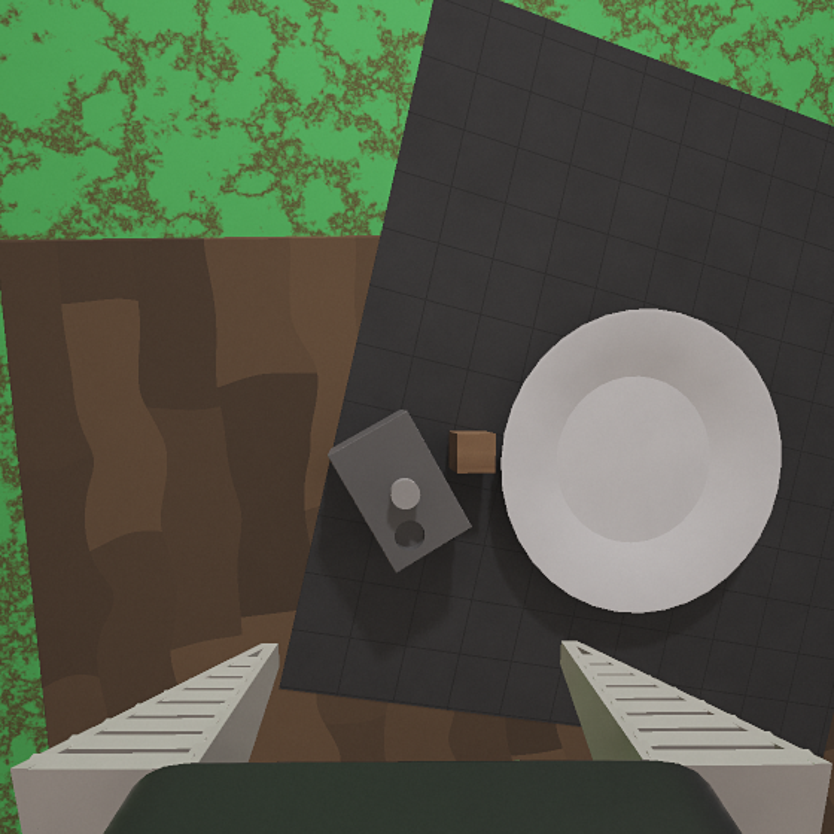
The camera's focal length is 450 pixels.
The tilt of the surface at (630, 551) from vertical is 69 deg.
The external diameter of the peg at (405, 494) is 1.7 centimetres.
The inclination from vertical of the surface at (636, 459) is 90 deg.
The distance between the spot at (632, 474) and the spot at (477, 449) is 12.5 centimetres.
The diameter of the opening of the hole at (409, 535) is 1.8 centimetres.
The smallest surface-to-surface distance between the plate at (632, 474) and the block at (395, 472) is 2.9 centimetres.
